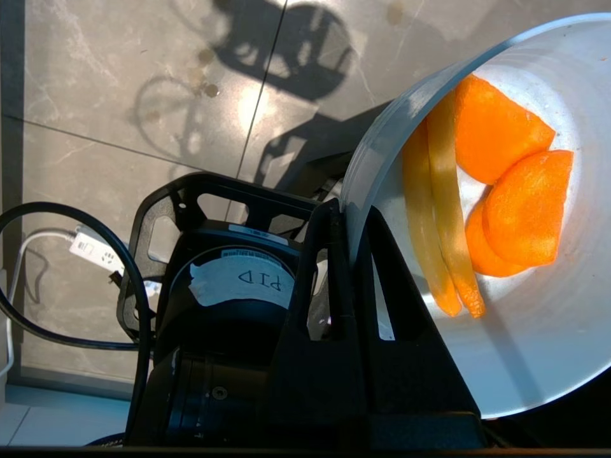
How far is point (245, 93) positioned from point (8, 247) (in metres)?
0.53

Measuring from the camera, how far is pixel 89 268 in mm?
875

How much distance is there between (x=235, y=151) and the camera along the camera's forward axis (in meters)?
0.77

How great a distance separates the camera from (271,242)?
0.28 meters

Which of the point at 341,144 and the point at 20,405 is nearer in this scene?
the point at 341,144

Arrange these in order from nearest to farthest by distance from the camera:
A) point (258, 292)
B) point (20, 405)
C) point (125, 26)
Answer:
point (258, 292) < point (125, 26) < point (20, 405)

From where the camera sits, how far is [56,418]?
959 millimetres

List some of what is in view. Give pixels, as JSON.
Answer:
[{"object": "dish", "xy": [602, 191]}, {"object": "scraps", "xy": [493, 191]}]

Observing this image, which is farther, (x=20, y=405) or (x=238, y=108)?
(x=20, y=405)

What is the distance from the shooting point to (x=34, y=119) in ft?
2.34

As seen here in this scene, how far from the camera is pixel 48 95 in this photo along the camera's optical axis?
695mm

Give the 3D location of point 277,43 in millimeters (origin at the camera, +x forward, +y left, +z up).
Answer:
(680, 45, 303)

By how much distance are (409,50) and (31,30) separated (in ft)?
1.98

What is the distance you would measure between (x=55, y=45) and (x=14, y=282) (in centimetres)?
46.2

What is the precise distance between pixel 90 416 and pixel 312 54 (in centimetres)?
97.2

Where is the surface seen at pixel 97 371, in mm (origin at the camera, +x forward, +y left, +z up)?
(1036, 523, -359)

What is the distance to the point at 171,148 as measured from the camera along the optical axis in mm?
755

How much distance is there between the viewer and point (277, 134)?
0.76 m
